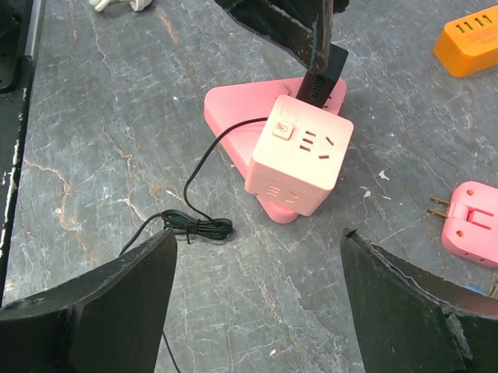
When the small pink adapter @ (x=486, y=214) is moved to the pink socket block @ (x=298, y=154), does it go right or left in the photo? left
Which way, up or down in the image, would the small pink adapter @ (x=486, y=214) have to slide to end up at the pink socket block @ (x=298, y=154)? up
